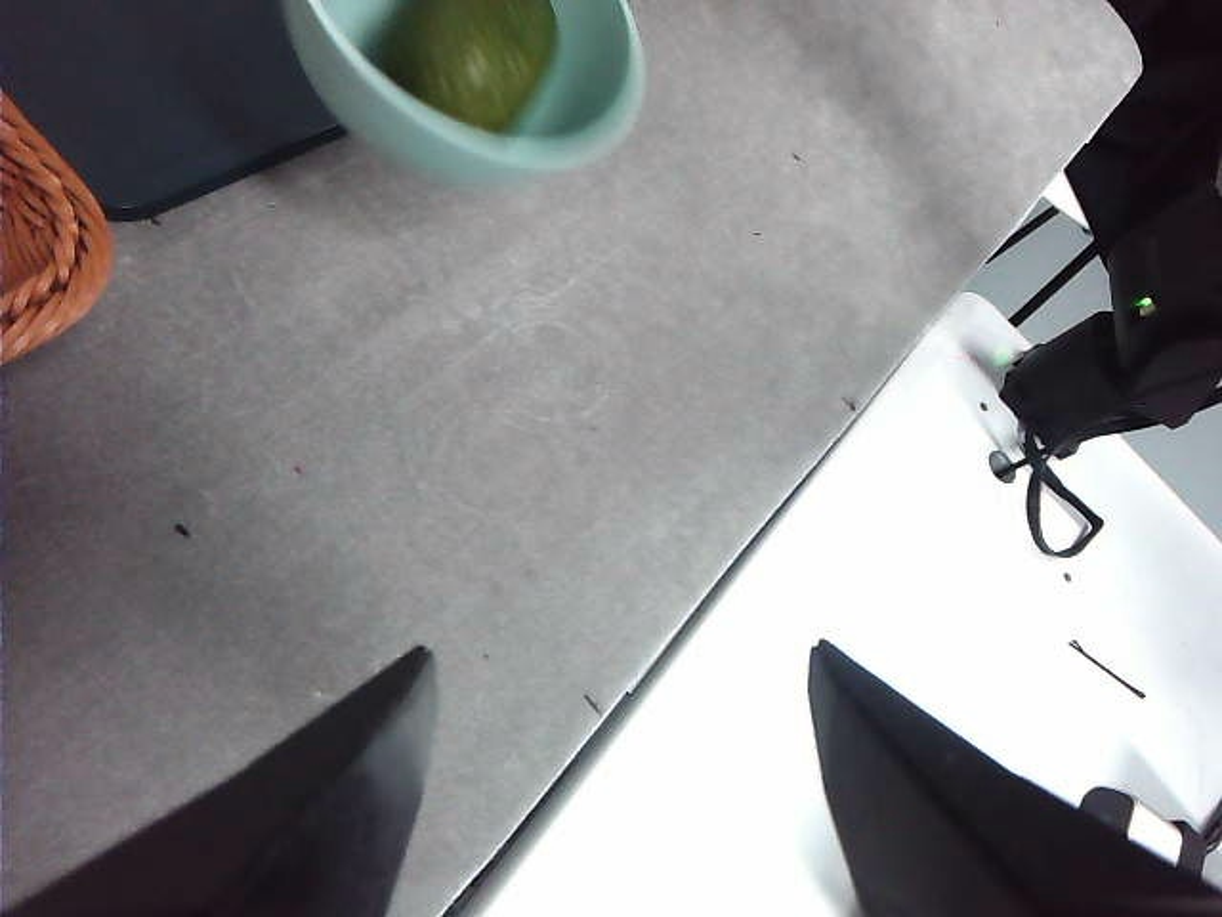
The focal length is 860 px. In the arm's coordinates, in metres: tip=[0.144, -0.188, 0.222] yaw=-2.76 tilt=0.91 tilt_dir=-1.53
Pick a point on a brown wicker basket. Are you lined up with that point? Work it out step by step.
Brown wicker basket: pixel (58, 249)
Going straight down, the gripper lands at: (388, 814)
Offset right in the picture ≈ -0.122 m
Offset up in the picture ≈ 0.139 m
Picture right, in the arm's axes = (cos(yaw), sin(yaw)) = (cos(-2.76), sin(-2.76)) = (-0.928, -0.372)
Picture up, in the arm's axes = (-sin(yaw), cos(yaw)) = (0.372, -0.928)
Move = offset right × picture right + offset up × picture up = -0.122 × (-0.928, -0.372) + 0.139 × (0.372, -0.928) = (0.165, -0.084) m
Goal = tip + move = (0.144, -0.188) + (0.165, -0.084) = (0.309, -0.272) m
Distance to move = √(0.165² + (-0.084)²) = 0.185 m
Lined up (within 0.02 m)? 0.185 ≥ 0.02, so no
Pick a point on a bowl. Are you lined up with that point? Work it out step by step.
Bowl: pixel (583, 106)
Going straight down, the gripper lands at: (388, 814)
Offset right in the picture ≈ 0.035 m
Offset up in the picture ≈ 0.266 m
Picture right, in the arm's axes = (cos(yaw), sin(yaw)) = (cos(-2.76), sin(-2.76)) = (-0.928, -0.372)
Picture up, in the arm's axes = (-sin(yaw), cos(yaw)) = (0.372, -0.928)
Move = offset right × picture right + offset up × picture up = 0.035 × (-0.928, -0.372) + 0.266 × (0.372, -0.928) = (0.066, -0.260) m
Goal = tip + move = (0.144, -0.188) + (0.066, -0.260) = (0.210, -0.448) m
Distance to move = √(0.066² + (-0.260)²) = 0.268 m
Lined up (within 0.02 m)? 0.268 ≥ 0.02, so no
